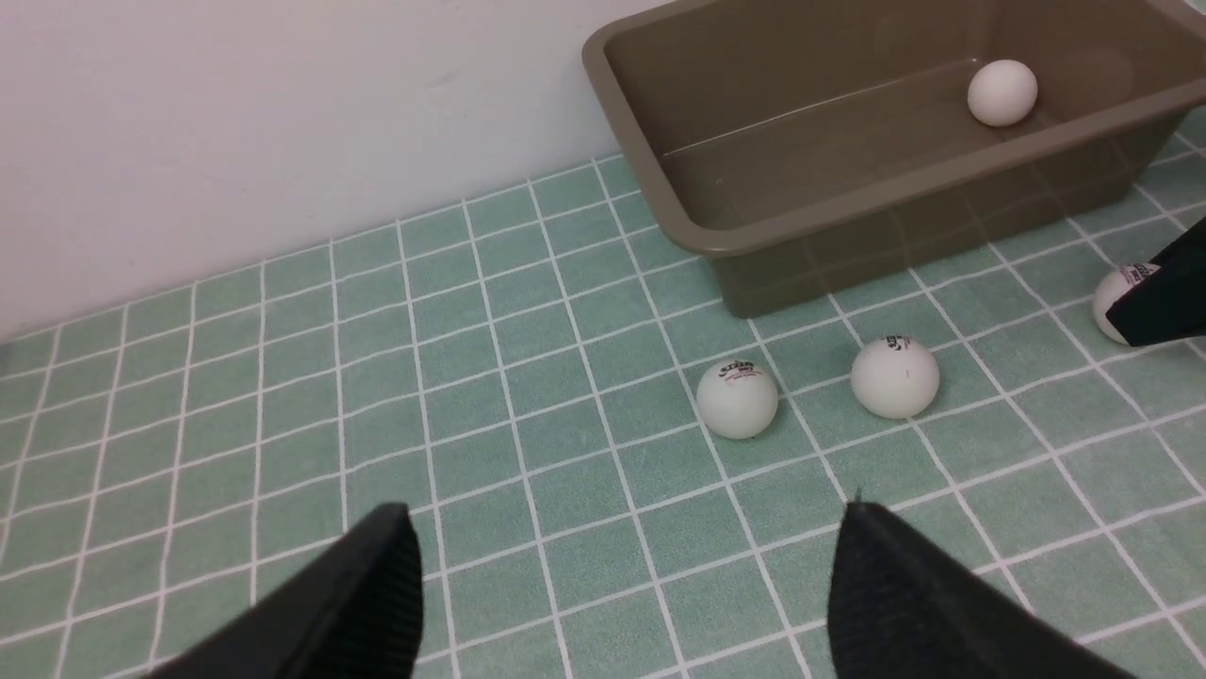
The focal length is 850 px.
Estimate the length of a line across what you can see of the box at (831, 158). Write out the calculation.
Actual size ≈ 28.1 cm
Edges: (627, 158), (1152, 158)
Size in pixels = 1152 - 627 = 525 px
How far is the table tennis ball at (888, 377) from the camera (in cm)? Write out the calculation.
Actual size ≈ 3.9 cm
Edges: (851, 377), (938, 377)
Size in pixels = 938 - 851 = 87 px
Distance = focal length · actual size / size in pixels = 850 · 3.9 / 87 = 38.1 cm
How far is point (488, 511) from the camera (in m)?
0.43
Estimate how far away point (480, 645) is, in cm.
38.6
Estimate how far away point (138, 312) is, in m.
0.58
